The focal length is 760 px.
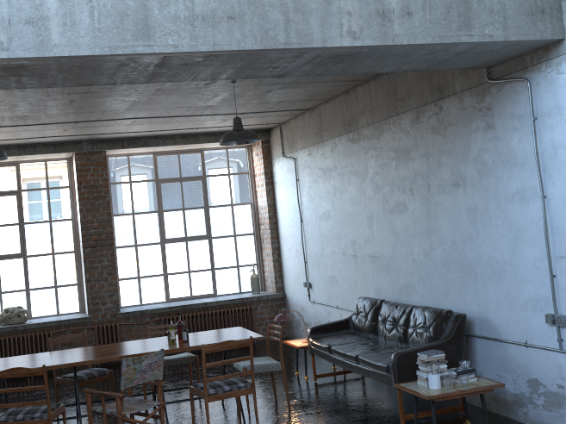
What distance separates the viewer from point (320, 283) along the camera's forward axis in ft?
40.9

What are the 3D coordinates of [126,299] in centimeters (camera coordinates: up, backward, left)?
(-163, -1420, 293)

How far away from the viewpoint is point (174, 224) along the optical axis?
572 inches

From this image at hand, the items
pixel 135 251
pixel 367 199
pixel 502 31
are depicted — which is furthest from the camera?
pixel 135 251

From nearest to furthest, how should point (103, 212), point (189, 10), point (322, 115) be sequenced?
1. point (189, 10)
2. point (322, 115)
3. point (103, 212)

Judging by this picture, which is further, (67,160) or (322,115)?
(67,160)

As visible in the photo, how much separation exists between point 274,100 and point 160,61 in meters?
5.43

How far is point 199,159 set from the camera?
14734 mm

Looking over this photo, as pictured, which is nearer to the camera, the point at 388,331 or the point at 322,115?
the point at 388,331

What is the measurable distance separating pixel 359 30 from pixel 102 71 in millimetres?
1996

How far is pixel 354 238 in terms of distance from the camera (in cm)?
1098

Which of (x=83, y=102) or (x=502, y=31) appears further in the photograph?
(x=83, y=102)

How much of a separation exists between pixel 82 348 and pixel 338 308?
4.29 metres

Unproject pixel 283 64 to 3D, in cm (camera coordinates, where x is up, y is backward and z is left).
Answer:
(121, -624, -1)

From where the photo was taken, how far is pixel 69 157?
13.8 metres

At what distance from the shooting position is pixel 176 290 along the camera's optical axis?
47.5 feet

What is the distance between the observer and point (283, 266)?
1425cm

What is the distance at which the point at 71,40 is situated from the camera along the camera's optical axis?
518 cm

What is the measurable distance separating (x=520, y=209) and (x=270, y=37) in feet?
10.1

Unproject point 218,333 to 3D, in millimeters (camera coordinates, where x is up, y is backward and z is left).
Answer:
(-1442, -9144, 773)

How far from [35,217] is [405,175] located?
294 inches

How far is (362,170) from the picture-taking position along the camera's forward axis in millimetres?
10507

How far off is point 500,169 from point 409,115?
1858mm
